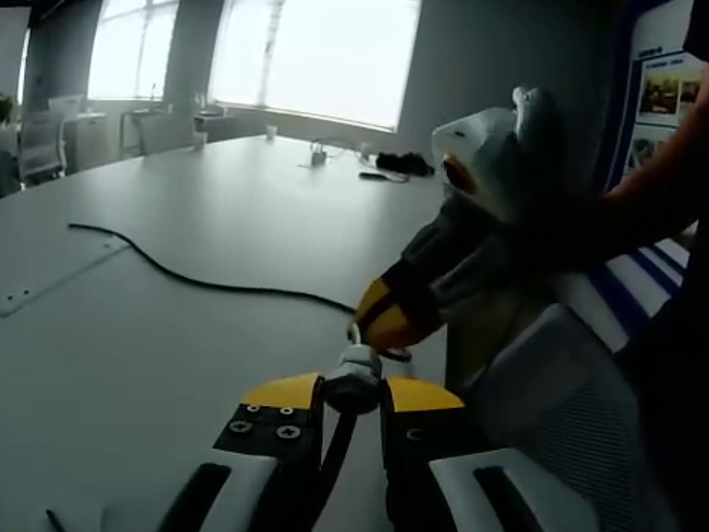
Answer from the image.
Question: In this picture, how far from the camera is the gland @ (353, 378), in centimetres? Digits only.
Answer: 11.5

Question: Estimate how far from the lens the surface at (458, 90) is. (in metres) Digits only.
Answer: 1.958

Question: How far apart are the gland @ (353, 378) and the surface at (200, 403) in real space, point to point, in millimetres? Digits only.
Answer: 248

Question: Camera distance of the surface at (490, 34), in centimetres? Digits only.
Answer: 169.2

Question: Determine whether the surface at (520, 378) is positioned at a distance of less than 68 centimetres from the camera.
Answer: yes

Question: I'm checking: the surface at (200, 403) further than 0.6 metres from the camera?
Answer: no

